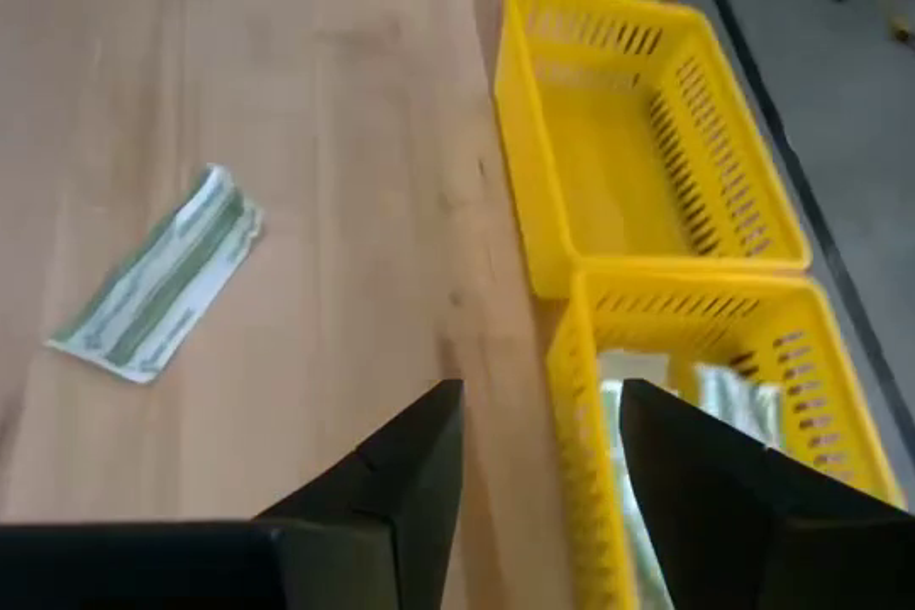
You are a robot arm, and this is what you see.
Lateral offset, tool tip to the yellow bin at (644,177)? 2.8 inches to the right.
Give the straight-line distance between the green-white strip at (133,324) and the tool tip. 6.3 inches.
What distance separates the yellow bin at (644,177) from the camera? 11.7 inches.
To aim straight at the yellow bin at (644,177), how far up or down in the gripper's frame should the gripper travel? 0.6 inches up.
